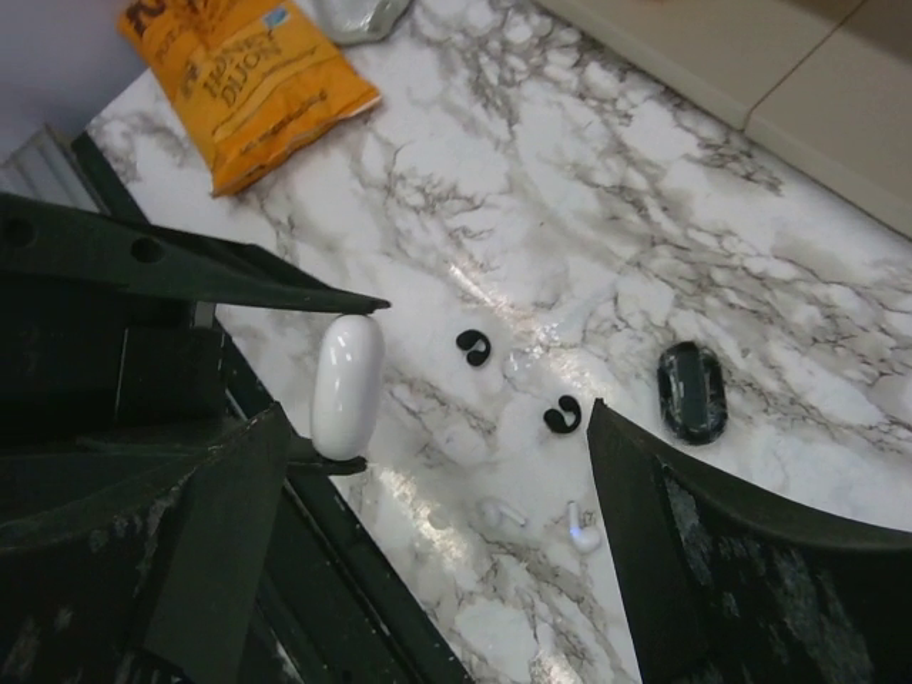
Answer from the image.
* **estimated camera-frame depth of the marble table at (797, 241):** 0.379 m
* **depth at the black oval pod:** 0.346 m
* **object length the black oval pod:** 0.065 m
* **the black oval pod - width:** 0.039 m
